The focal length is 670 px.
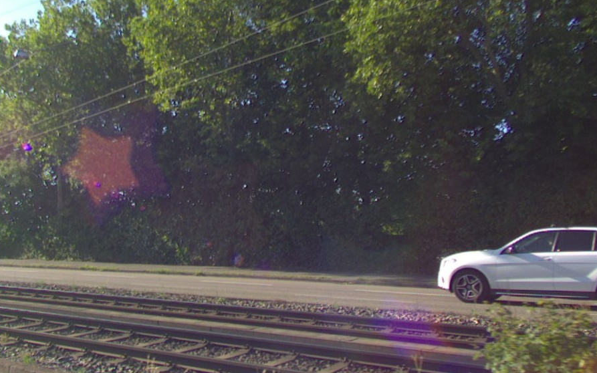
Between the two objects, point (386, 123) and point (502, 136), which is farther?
point (386, 123)

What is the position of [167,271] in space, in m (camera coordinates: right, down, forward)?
(-5.66, 3.56, 28.40)

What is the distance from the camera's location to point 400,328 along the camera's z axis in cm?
1058

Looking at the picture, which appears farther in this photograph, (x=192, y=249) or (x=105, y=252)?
(x=105, y=252)

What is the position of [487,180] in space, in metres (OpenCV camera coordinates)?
(6.58, -0.16, 25.73)

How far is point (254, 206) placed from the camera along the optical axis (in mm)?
30831

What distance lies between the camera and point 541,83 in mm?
24364

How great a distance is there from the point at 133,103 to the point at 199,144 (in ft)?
20.1

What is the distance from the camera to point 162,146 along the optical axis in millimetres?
33606

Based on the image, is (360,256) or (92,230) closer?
(360,256)

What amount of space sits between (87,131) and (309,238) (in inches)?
527

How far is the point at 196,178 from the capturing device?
3286cm

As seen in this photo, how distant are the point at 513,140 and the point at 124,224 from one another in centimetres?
1978

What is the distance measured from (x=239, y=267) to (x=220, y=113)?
22.5ft

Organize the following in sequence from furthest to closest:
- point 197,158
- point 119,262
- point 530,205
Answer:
point 119,262, point 197,158, point 530,205

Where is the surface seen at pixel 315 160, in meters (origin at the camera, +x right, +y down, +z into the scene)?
(0.61, -1.04, 27.86)

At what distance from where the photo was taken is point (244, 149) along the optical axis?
29710mm

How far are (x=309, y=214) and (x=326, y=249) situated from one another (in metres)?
1.69

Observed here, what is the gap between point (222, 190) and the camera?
30.9 meters

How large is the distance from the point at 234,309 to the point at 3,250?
32.3 m

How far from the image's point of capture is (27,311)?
1132cm

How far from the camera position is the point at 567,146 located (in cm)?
2549

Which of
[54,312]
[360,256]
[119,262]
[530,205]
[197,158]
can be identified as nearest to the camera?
[54,312]
